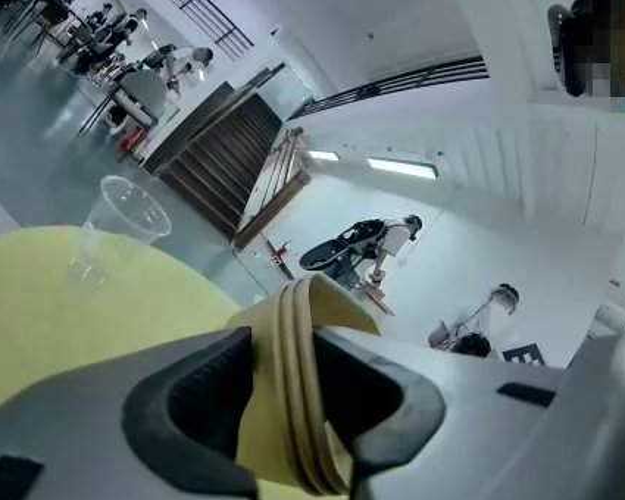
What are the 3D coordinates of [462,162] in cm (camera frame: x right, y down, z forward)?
(177.5, -95.8, 227.4)

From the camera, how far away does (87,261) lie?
189 millimetres

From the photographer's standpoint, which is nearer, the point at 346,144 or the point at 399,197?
the point at 399,197

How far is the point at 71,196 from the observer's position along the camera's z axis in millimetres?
763

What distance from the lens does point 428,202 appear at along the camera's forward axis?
111.48 inches

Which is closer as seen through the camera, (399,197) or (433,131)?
(433,131)

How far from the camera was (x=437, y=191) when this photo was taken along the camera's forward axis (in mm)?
2825

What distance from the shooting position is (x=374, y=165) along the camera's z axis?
3194 millimetres

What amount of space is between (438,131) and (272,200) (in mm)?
2089

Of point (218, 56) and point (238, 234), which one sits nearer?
point (238, 234)

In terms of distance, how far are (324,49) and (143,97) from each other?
6.283 metres

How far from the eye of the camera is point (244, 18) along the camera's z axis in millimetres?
4007

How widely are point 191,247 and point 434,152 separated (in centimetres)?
291.0

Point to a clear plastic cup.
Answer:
(111, 227)

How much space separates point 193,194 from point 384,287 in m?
2.498

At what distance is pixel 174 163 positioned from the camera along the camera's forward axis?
2.192 metres

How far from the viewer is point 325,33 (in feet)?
14.768

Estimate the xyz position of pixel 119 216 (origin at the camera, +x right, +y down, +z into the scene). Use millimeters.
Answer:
(-188, -28, 169)
